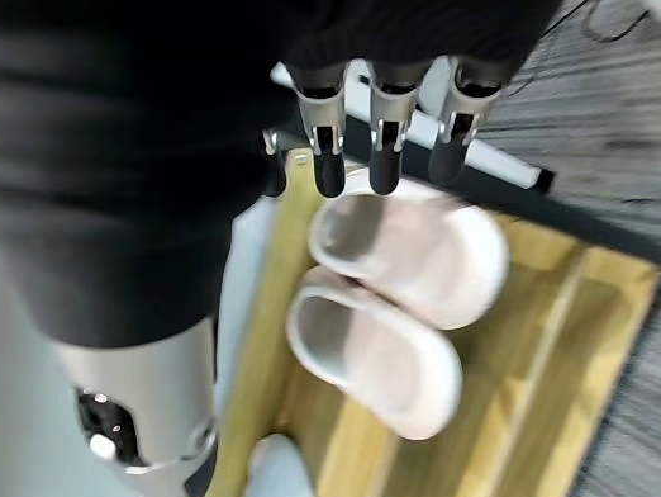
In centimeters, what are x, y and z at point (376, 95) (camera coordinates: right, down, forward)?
(1.5, -5.1, 13.8)

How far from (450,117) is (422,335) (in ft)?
0.599

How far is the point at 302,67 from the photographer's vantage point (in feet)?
0.296

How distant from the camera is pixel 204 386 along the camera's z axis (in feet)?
0.203

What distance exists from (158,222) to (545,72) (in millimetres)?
891

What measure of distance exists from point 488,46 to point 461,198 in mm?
220

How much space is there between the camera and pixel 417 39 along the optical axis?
7.1cm

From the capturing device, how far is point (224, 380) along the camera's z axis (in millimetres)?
491

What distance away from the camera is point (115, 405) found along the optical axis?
2.06 inches

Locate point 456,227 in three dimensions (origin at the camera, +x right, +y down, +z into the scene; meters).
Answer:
(0.088, -0.014, 0.283)

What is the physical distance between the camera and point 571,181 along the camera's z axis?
68.5cm

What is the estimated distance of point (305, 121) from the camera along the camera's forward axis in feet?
0.466

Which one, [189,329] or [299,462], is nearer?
[189,329]

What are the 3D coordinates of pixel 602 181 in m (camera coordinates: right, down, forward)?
(0.420, -0.102, 0.647)

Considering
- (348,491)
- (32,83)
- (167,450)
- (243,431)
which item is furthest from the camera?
(243,431)

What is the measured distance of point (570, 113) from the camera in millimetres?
713

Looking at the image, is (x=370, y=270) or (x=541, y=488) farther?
(x=541, y=488)

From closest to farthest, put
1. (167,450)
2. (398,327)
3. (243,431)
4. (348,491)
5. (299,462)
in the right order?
(167,450) < (398,327) < (348,491) < (299,462) < (243,431)

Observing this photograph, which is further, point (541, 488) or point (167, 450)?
point (541, 488)

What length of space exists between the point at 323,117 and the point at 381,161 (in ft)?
0.145

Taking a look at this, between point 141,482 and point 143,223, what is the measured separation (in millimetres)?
47

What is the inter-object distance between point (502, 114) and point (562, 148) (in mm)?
163

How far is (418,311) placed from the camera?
30.2 cm
